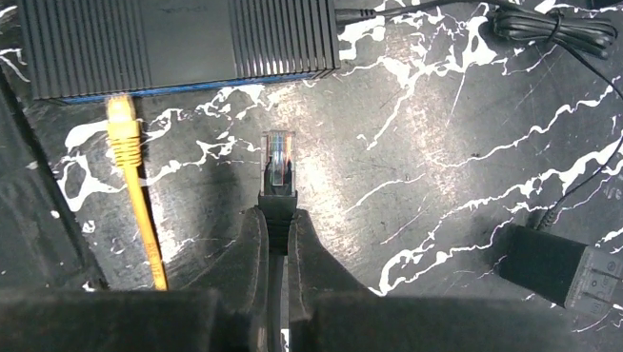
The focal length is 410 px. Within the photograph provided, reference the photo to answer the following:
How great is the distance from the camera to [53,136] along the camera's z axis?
0.195 meters

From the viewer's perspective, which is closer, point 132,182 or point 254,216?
point 254,216

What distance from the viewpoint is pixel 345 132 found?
0.230 meters

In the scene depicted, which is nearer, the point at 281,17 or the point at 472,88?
the point at 281,17

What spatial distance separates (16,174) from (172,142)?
3.07 inches

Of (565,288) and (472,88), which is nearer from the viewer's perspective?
(565,288)

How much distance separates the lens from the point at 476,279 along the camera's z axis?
10.19 inches

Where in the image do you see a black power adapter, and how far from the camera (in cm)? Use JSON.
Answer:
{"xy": [553, 266], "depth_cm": 22.9}

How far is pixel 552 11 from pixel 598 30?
31mm

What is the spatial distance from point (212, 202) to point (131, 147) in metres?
0.050

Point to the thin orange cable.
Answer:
[121,118]

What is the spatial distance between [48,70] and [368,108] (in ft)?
0.520

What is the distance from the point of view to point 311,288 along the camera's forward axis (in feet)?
0.261

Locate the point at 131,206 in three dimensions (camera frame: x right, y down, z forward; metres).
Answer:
(-0.093, 0.016, 0.207)

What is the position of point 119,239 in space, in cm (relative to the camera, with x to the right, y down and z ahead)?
(-9.9, 3.3, 20.7)

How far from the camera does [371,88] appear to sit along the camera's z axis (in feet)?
0.759

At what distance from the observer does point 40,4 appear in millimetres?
166

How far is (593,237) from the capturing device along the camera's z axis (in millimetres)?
276

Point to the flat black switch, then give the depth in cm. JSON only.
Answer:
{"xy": [167, 13], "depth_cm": 17.9}

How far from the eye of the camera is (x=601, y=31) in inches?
9.12
